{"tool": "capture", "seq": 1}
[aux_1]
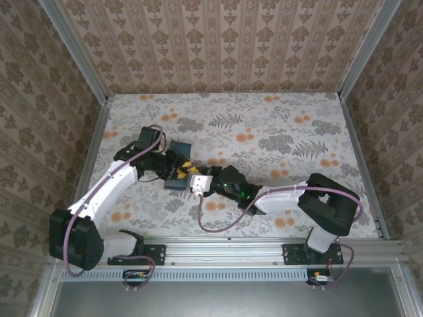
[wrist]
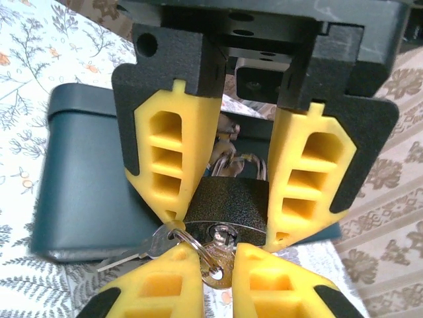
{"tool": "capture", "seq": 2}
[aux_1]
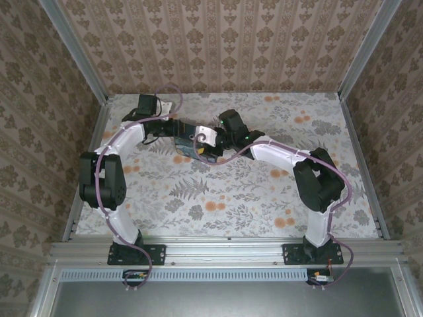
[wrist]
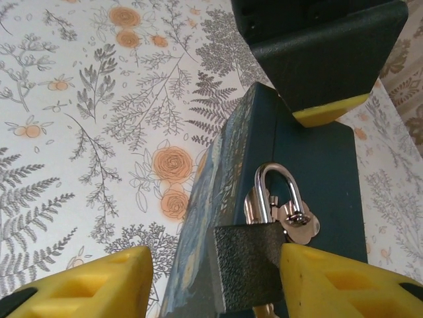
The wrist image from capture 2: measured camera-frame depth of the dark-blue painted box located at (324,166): 14.6 cm.
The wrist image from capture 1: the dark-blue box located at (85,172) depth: 11.0 cm.
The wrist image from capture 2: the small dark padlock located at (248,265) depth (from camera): 9.1 cm.
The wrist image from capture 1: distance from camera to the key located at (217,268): 8.7 cm.
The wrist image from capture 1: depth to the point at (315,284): 6.3 cm.
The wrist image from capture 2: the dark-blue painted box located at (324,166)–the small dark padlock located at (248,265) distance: 8.1 cm.
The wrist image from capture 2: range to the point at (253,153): 13.0 cm.
